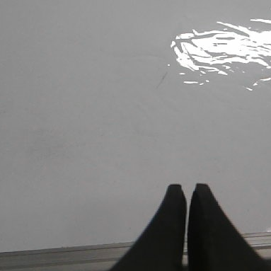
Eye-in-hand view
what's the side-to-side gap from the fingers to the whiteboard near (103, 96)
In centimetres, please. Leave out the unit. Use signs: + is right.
-6.5
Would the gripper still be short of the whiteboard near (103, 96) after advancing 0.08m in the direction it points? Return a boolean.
true
